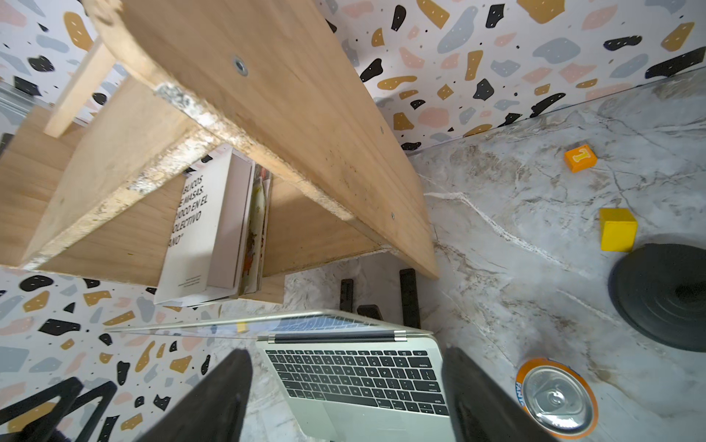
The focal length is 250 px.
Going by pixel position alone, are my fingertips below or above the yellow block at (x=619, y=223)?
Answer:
Below
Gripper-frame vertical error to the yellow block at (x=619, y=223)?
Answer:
2.4 inches down
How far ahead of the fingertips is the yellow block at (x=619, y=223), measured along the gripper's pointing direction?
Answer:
8.9 inches
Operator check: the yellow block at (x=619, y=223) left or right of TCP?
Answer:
Right
